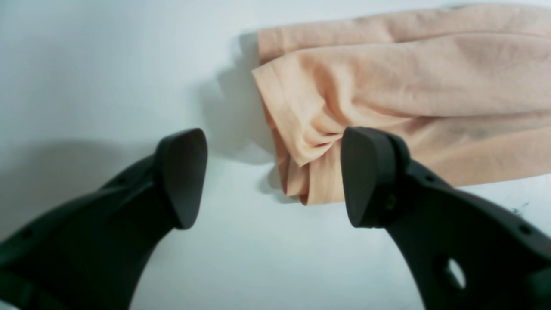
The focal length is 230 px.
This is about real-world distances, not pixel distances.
distance from the spot at pixel x=477, y=61 to the spot at pixel x=17, y=137: 37 centimetres
the spot at pixel x=404, y=85 range from camera: 16 centimetres
nearer the camera, the spot at pixel x=477, y=61 or the spot at pixel x=86, y=49: the spot at pixel x=477, y=61
depth gap the spot at pixel x=17, y=137 vs the spot at pixel x=319, y=118: 3 centimetres
